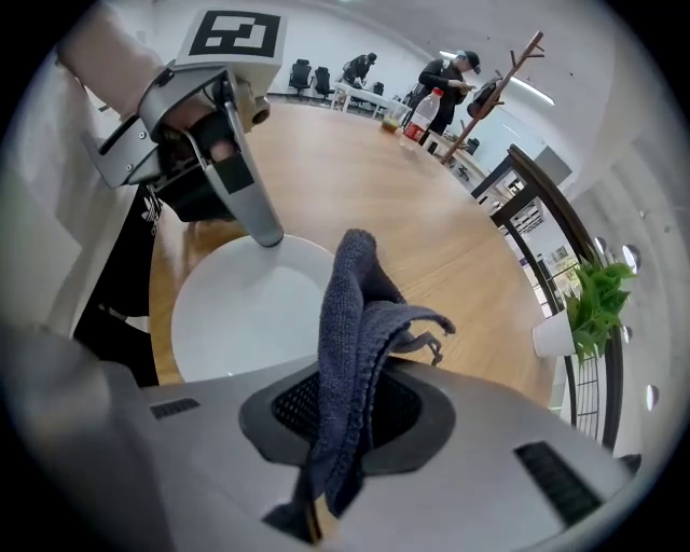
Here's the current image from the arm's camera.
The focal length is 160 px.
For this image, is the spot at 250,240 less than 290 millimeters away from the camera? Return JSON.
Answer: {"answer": true}
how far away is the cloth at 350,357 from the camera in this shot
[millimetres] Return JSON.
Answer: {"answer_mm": 72}
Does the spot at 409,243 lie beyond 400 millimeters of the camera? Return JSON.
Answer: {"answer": false}
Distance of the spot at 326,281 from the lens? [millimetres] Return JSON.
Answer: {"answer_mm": 143}
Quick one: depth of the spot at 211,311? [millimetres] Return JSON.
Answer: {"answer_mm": 101}
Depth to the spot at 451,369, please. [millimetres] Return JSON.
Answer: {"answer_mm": 149}
